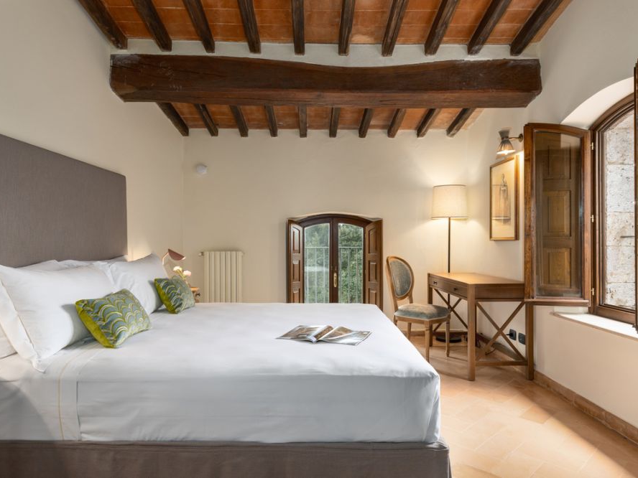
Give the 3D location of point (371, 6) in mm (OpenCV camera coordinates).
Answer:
(404, -1791, 3111)

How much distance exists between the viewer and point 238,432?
1.69 m

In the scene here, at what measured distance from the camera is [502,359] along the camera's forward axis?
421 cm

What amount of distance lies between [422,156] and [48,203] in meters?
4.20

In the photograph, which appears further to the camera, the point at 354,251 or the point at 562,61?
the point at 354,251

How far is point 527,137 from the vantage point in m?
3.29

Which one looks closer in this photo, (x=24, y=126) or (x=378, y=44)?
(x=24, y=126)

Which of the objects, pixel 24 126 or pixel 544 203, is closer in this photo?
pixel 24 126

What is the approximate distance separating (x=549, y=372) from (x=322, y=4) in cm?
348

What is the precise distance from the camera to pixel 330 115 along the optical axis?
4.81m

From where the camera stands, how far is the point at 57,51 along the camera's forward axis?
2.65 metres

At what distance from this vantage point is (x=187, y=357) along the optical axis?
1827mm

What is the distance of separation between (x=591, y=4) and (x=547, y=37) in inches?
21.8

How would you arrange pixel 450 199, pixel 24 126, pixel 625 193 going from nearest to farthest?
pixel 24 126
pixel 625 193
pixel 450 199

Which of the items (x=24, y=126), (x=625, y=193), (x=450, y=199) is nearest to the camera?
(x=24, y=126)

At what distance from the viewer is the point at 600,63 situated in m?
2.79

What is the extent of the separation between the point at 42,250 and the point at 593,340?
3.69 metres

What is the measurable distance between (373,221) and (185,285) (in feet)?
9.15

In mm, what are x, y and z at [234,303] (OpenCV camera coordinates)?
(-697, 536, 3309)

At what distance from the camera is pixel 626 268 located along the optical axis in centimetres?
304

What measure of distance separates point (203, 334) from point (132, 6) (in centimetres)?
257

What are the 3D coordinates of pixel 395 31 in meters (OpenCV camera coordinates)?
(0.61, -1.66, 3.25)

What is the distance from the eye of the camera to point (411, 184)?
5.27 meters
